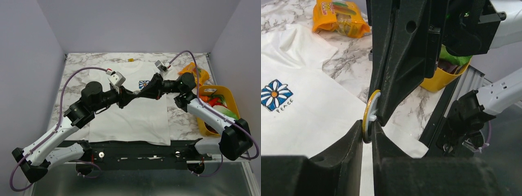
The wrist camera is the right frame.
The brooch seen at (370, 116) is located 1 centimeter from the end effector's fingertips.
